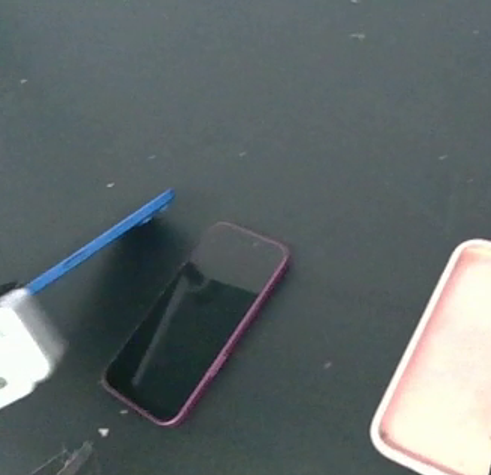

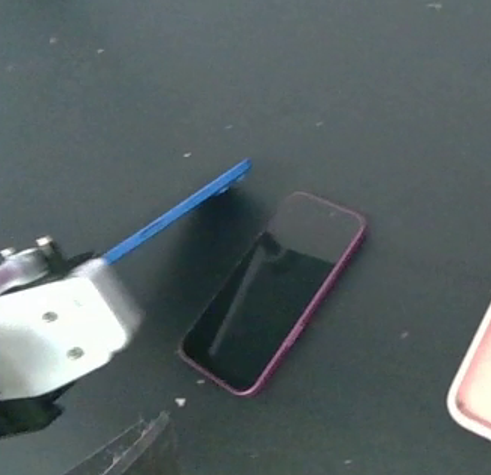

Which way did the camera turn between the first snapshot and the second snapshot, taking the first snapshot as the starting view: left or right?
Left
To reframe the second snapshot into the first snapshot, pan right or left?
Right
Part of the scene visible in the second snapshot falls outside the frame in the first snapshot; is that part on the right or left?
Left
